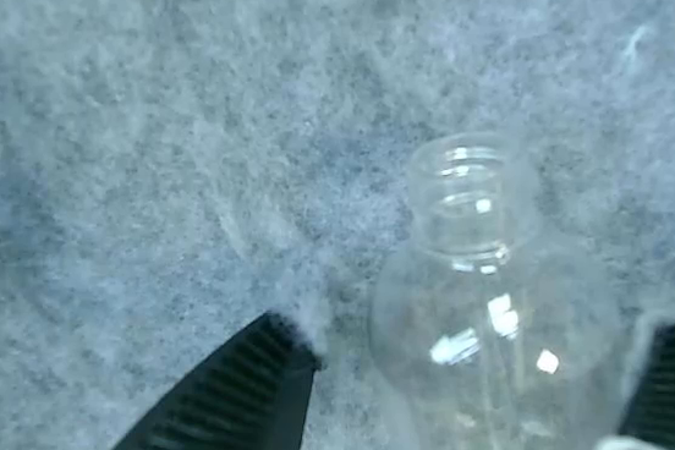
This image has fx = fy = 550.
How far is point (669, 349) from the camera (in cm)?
10.3
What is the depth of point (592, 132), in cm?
10.0
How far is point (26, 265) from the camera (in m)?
0.114
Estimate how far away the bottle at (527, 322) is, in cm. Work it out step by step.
True span ≈ 5.1 cm
Edge pixels: (369, 322), (620, 322)
Span in the image = 620 − 369 = 251 px
Distance = focal length × true span ÷ span in the image = 550 × 5.1 ÷ 251 = 11.2 cm
